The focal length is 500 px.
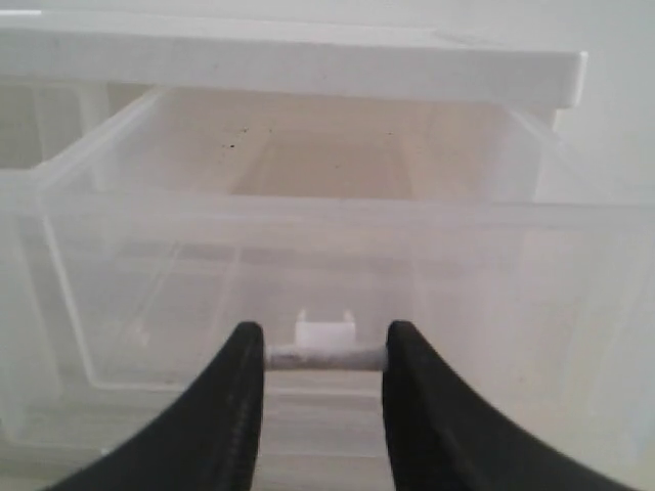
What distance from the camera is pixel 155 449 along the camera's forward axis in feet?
0.222

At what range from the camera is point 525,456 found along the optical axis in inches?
2.60

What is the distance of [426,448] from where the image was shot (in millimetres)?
69

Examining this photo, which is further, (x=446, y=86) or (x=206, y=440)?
(x=446, y=86)

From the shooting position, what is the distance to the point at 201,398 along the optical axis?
8.0 cm

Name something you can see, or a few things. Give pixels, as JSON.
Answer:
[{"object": "clear drawer", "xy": [154, 277]}]

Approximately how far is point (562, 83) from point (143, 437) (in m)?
0.161

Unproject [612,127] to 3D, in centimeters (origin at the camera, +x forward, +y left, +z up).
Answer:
(42.1, -23.7, 8.1)

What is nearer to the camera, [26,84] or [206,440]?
[206,440]

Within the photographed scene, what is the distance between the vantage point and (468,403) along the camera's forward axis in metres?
0.078

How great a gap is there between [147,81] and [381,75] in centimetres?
8.3

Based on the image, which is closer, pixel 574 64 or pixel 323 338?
pixel 323 338

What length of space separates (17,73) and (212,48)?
0.244 ft

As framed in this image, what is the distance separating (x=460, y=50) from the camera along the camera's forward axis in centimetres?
16.8

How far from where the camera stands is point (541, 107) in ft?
0.567

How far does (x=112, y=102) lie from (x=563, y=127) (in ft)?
1.188

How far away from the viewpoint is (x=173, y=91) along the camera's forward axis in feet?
0.614

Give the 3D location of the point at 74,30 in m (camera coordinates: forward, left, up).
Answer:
(0.180, 0.089, 0.069)
